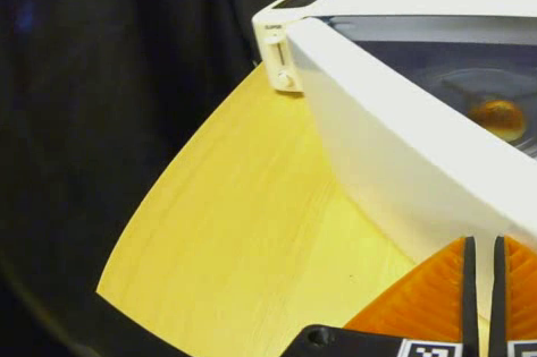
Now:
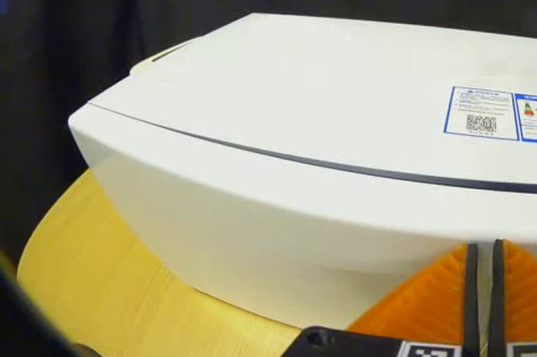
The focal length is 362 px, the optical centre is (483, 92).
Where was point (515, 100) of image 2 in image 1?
out of view
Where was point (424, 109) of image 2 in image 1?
out of view
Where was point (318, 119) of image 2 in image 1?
[532, 0]
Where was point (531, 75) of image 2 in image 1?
out of view
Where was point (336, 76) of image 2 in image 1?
out of view
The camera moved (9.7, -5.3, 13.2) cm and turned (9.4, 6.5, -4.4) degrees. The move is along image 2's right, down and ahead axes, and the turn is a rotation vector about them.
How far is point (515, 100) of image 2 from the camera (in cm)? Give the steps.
Same point in image 1: out of view, so can't triangulate
Depth ~ 22.2 cm
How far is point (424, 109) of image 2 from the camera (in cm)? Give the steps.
Same point in image 1: out of view, so can't triangulate
Depth ~ 19.9 cm
